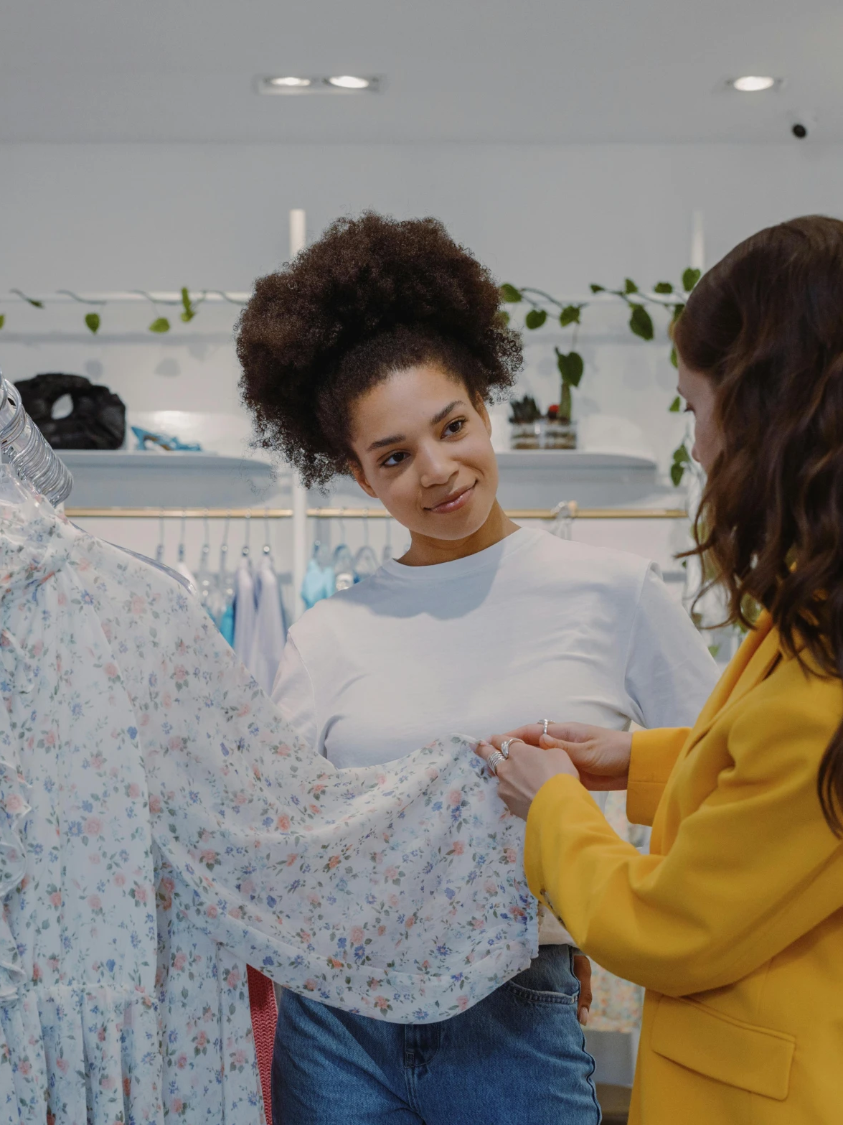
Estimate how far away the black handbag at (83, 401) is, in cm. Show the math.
Edge pixels: (24, 408), (126, 408)
Real size ≈ 33.1 cm
Size in the image = 126 − 24 = 102 px
Focal length ≈ 1330 px
Depth = focal length × real size / size in the image = 1330 × 33.1 / 102 = 431.6 cm
